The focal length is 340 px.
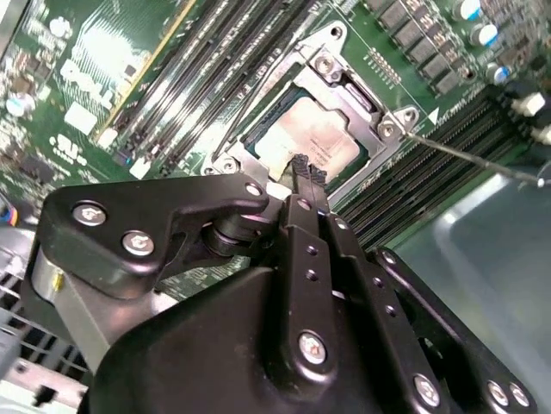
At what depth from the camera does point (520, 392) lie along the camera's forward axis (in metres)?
0.08

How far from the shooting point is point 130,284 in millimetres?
67

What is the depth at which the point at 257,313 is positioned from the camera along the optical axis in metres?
0.07

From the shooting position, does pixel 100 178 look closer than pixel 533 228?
No

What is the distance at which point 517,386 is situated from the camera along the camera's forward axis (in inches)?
3.29

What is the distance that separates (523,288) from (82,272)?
16.9cm

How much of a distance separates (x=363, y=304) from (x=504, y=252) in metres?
0.12

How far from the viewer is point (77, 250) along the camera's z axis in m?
0.07

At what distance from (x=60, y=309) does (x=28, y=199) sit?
0.532 ft

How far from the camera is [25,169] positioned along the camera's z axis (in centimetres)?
18.7

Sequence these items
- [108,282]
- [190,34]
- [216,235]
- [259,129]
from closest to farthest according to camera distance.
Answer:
[108,282]
[216,235]
[190,34]
[259,129]

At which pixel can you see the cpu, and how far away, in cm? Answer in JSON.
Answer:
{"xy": [320, 139], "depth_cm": 17.2}

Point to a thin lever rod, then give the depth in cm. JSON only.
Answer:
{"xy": [469, 157], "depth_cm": 13.8}

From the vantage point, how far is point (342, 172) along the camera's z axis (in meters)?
0.18

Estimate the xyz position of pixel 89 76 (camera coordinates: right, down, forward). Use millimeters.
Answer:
(-89, -62, 163)

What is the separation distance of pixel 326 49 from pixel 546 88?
112mm

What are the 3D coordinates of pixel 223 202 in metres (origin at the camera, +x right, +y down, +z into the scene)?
(-0.015, -0.001, 0.099)

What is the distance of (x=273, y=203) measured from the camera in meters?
0.12

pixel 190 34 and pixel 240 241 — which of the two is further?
pixel 190 34
